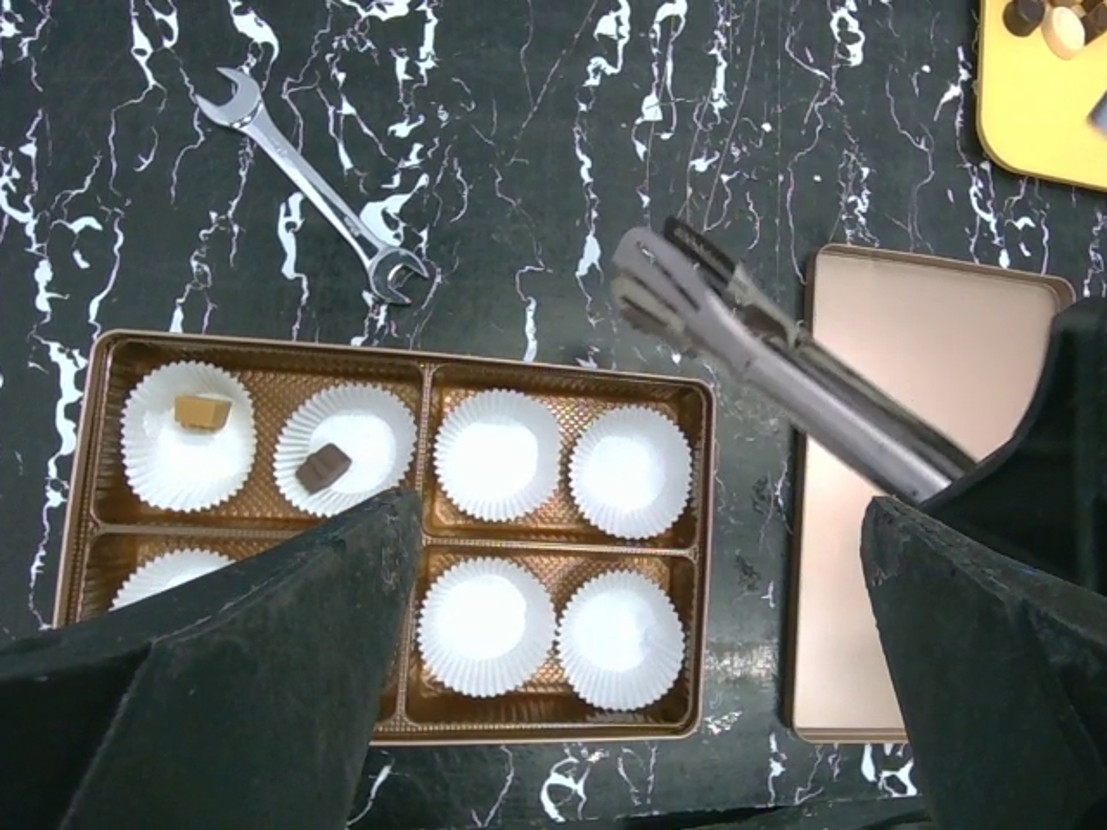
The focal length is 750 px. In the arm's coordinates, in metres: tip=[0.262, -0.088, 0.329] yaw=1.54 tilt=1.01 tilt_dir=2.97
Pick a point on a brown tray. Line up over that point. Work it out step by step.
Brown tray: pixel (120, 531)
Where the gripper would land: (533, 512)
Offset right in the picture ≈ -0.207 m
Offset up in the picture ≈ -0.010 m
Picture right, in the arm's axes = (cos(yaw), sin(yaw)) = (cos(1.54), sin(1.54)) = (0.031, 1.000)
Picture up, in the arm's axes = (-sin(yaw), cos(yaw)) = (-1.000, 0.031)
Move = offset right * picture right + offset up * picture up = -0.207 * (0.031, 1.000) + (-0.010) * (-1.000, 0.031) = (0.004, -0.207) m
Goal = tip + move = (0.262, -0.088) + (0.004, -0.207) = (0.266, -0.295) m
Distance to move = sqrt(0.004^2 + (-0.207)^2) = 0.207 m
Lined up before moving (within 0.02 m)? 0.207 >= 0.02, so no
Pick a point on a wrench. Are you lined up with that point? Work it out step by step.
Wrench: pixel (243, 116)
Where the gripper would land: (533, 512)
Offset right in the picture ≈ -0.173 m
Offset up in the picture ≈ 0.230 m
Picture right, in the arm's axes = (cos(yaw), sin(yaw)) = (cos(1.54), sin(1.54)) = (0.031, 1.000)
Picture up, in the arm's axes = (-sin(yaw), cos(yaw)) = (-1.000, 0.031)
Move = offset right * picture right + offset up * picture up = -0.173 * (0.031, 1.000) + 0.230 * (-1.000, 0.031) = (-0.235, -0.166) m
Goal = tip + move = (0.262, -0.088) + (-0.235, -0.166) = (0.027, -0.254) m
Distance to move = sqrt((-0.235)^2 + (-0.166)^2) = 0.288 m
Lined up (within 0.02 m)? 0.288 >= 0.02, so no
